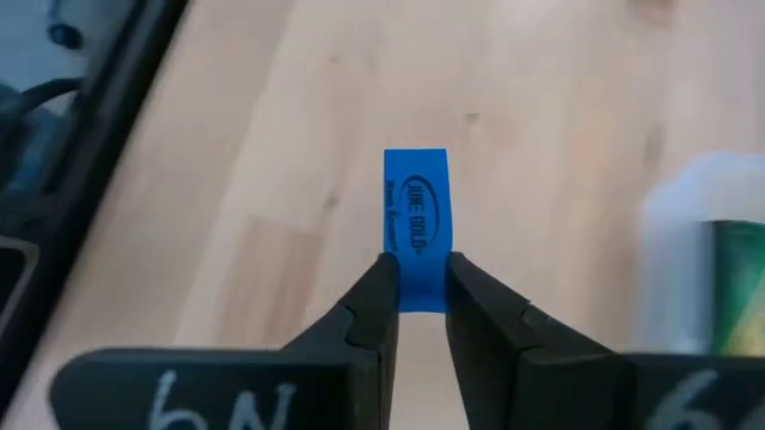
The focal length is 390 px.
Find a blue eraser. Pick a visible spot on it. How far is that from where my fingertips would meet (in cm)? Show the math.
Where the fingertips would meet: at (418, 279), depth ≈ 10.9 cm
Blue eraser: at (415, 215), depth ≈ 10.9 cm
Forward = object depth − fingertip depth = 10.9 − 10.9 = 0.0 cm
Right of the fingertips ≈ -0.1 cm
Down from the fingertips ≈ -1.8 cm
Straight-line distance = √(forward² + right² + down²) = √(0.0² + (-0.1)² + (-1.8)²) = 1.8 cm
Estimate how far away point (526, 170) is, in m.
0.175
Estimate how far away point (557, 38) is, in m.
0.193
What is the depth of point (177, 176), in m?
0.164
